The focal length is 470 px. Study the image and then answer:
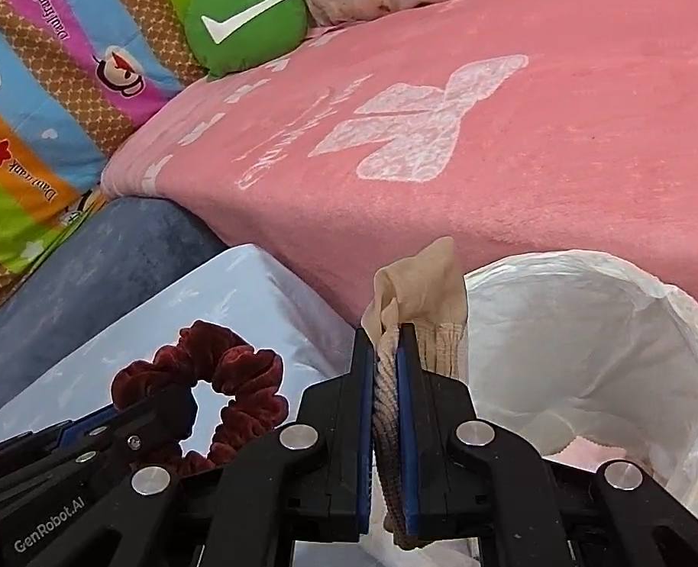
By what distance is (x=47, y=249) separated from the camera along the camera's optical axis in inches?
40.46

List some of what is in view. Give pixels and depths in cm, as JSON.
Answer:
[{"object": "beige stocking", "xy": [419, 297], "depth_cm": 11.9}, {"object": "white-lined trash bin", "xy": [650, 329], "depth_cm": 28.7}]

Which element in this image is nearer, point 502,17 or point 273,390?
point 273,390

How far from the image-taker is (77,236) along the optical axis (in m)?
1.044

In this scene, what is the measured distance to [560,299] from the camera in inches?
13.62

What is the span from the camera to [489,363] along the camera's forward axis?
0.404 metres

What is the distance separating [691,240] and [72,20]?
129.1 centimetres

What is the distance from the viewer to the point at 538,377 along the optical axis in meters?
0.412

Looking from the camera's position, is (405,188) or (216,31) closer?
(405,188)

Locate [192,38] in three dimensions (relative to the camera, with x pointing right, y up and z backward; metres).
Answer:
(-0.460, 0.683, -1.168)

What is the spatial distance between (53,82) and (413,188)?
100.2 centimetres

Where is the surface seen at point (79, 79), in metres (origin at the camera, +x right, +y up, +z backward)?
(-0.691, 0.485, -0.967)

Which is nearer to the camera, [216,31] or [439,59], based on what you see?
[439,59]

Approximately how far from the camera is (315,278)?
0.621 m

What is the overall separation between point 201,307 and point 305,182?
19.0 cm

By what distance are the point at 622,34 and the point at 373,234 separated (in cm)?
41.0

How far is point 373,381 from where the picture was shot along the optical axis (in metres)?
0.104

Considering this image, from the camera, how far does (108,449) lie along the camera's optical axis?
0.122 meters
